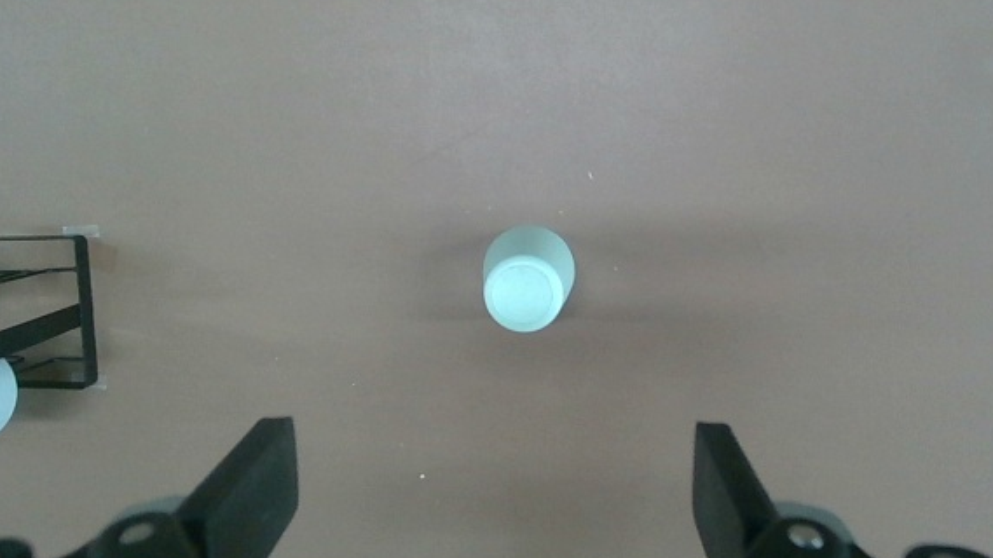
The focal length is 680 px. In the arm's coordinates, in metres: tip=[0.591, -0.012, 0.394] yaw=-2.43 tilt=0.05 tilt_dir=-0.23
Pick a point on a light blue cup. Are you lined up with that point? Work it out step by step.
Light blue cup: at (529, 260)
Going straight down, the gripper lands at: (544, 232)
Gap right in the picture ≈ -0.009 m
Gap up in the picture ≈ -0.011 m
Picture right, in the arm's axes = (cos(yaw), sin(yaw)) = (cos(-2.43), sin(-2.43)) = (-0.757, -0.653)
Picture up, in the arm's axes = (-sin(yaw), cos(yaw)) = (0.653, -0.757)
Move = gap right × picture right + gap up × picture up = -0.009 × (-0.757, -0.653) + (-0.011) × (0.653, -0.757) = (0.000, 0.014) m
Goal = tip + move = (0.591, -0.012) + (0.000, 0.014) = (0.591, 0.002) m
Distance to move = √(0.000² + 0.014²) = 0.014 m
Lined up (within 0.02 m)? 0.014 < 0.02, so yes
